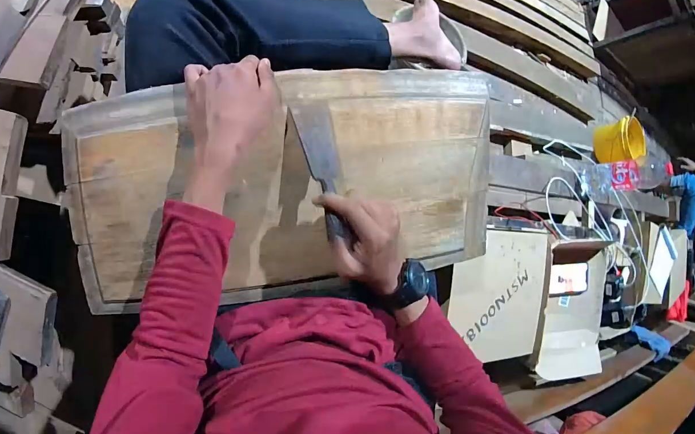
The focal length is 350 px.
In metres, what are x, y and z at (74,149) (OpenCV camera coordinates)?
(-0.324, -0.081, 0.319)

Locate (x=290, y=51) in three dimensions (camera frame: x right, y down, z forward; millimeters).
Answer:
(-69, -217, 417)

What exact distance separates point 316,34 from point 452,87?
0.666ft

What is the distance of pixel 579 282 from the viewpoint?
77.2 centimetres

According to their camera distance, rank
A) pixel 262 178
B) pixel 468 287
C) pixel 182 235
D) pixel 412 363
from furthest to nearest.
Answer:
pixel 468 287, pixel 412 363, pixel 262 178, pixel 182 235

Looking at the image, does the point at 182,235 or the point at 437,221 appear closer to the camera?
the point at 182,235

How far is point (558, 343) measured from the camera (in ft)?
2.34

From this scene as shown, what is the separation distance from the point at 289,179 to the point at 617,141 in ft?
6.59

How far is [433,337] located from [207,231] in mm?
305

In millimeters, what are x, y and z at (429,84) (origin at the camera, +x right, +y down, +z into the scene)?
(117, -180, 450)

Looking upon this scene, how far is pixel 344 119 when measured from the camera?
41.2 centimetres

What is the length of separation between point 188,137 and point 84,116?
146 mm

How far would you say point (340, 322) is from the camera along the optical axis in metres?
0.41

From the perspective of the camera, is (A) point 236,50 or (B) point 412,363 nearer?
(A) point 236,50

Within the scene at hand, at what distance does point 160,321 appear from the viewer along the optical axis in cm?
30.9

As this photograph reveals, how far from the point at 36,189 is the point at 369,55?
688 millimetres

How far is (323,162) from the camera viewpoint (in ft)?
1.25

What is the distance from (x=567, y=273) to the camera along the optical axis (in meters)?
0.80

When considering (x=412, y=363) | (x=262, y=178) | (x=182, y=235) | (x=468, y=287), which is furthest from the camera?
(x=468, y=287)

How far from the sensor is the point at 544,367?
67.9cm

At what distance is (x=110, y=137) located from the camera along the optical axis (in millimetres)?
322

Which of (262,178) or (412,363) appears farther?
(412,363)

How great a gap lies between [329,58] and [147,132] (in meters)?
0.26
